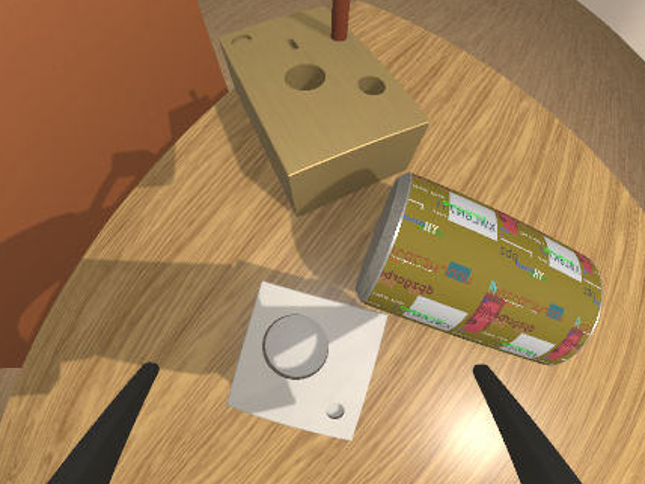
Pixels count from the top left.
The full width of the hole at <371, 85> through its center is 0.015 meters.
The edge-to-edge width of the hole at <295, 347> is 0.030 meters.
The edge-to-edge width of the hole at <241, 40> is 0.013 meters.
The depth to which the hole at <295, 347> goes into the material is 0.008 meters.
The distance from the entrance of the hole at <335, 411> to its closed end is 0.003 meters.
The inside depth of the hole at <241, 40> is 0.004 meters.
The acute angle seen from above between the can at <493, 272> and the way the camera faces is 70°.
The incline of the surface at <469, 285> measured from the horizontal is 29°.
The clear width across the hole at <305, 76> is 0.022 meters.
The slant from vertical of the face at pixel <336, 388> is 90°.
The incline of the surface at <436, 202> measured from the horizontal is 19°.
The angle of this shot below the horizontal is 74°.
